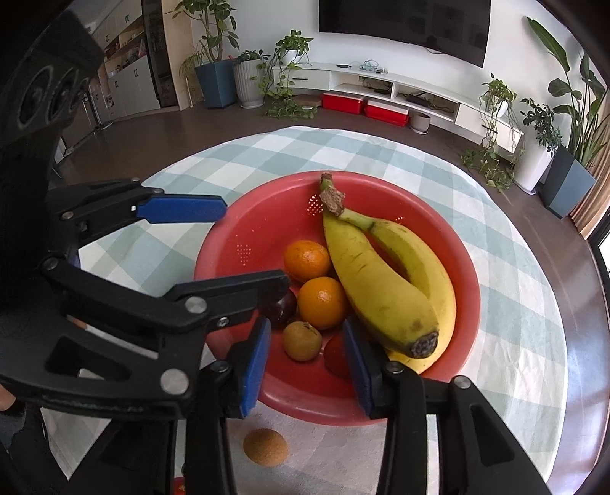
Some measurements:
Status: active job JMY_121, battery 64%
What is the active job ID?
JMY_121
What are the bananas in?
The bananas are in a red bowl on the table.
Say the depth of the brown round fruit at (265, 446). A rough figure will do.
About 11 centimetres.
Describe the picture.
Black gripper jaws with blue pads reach toward a container of mixed fruit on a checked tablecloth, with potted plants and a wall-mounted screen in the background.
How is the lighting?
The scene is evenly lit and bright enough to see the objects clearly.
